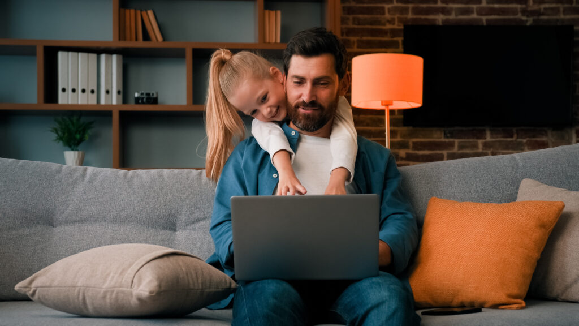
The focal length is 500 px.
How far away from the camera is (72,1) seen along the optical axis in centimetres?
329

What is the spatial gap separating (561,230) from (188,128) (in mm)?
2526

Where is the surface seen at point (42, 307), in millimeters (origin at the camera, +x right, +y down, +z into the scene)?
(-654, 382, 1324)

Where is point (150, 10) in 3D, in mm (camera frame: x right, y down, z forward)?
(-888, -974, 3201)

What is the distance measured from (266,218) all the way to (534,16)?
3528mm

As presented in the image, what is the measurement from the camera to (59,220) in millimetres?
1556

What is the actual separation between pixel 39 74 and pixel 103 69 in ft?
1.21

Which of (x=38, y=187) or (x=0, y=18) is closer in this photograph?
(x=38, y=187)

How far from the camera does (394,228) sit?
54.5 inches

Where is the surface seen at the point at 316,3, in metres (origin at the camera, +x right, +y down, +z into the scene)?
(0.19, -1.12, 3.51)

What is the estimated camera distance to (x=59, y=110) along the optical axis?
3053 millimetres

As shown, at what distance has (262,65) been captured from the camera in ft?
5.38

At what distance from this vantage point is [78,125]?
311 cm

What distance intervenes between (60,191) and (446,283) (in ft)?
3.91

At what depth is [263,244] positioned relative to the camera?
105cm

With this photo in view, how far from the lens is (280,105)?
1627 millimetres

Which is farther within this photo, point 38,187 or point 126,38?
point 126,38

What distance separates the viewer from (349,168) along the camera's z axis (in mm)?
1417

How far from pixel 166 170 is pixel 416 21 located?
8.63 ft

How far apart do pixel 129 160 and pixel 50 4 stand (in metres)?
1.14

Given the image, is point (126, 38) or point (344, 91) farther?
point (126, 38)

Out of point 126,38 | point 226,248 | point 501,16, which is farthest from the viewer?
point 501,16

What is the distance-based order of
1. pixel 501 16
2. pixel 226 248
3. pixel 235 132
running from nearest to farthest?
pixel 226 248
pixel 235 132
pixel 501 16
